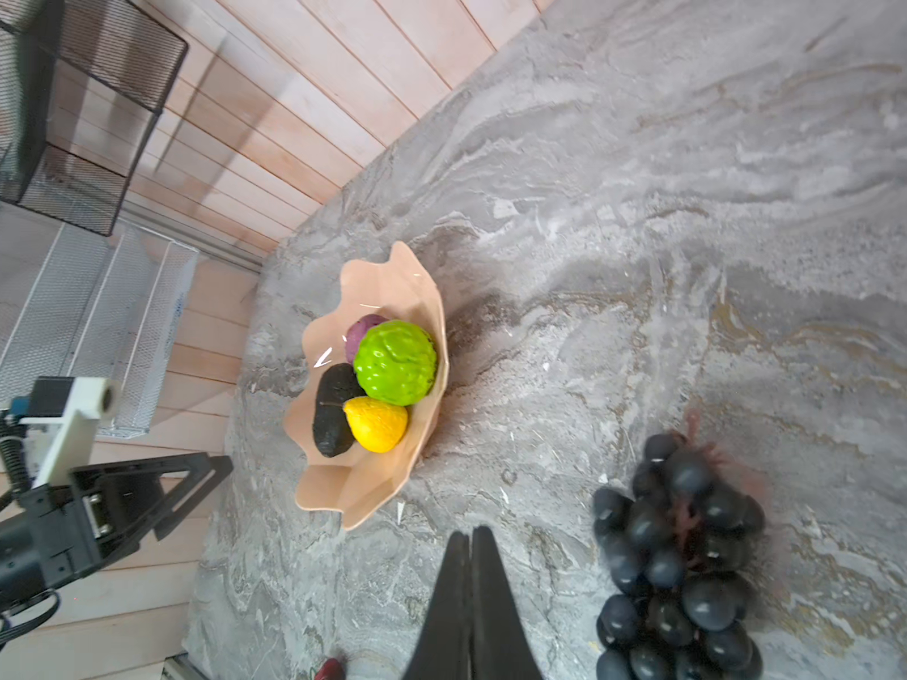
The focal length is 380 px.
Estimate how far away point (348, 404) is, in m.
0.353
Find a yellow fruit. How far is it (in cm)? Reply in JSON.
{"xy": [376, 419], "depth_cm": 34.9}
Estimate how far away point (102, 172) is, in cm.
64.0
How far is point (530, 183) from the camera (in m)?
0.361
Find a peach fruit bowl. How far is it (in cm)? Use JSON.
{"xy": [350, 483], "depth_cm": 36.9}
